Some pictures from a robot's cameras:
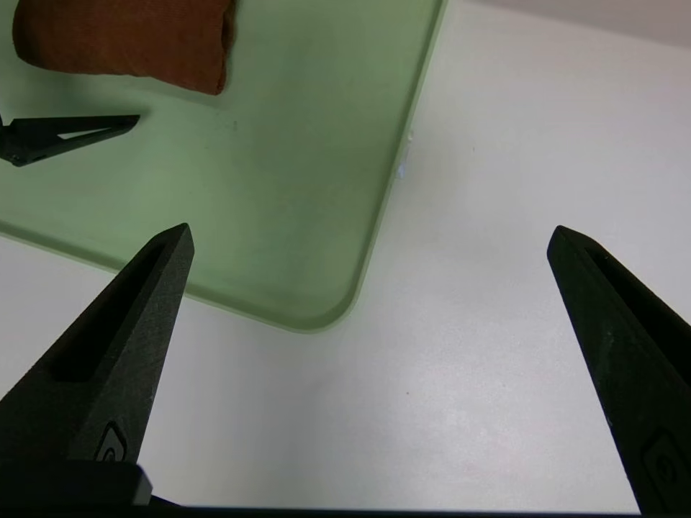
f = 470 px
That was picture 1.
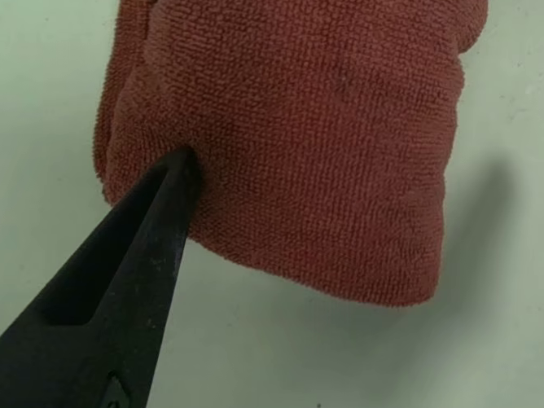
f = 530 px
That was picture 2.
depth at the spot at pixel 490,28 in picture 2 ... 145 millimeters.
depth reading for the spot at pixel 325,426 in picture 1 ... 301 millimeters.
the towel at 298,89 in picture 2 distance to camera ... 107 millimeters.
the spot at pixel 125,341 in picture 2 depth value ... 84 millimeters.
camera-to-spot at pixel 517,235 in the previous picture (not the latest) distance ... 291 millimeters.
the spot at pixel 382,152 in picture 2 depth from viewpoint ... 109 millimeters.
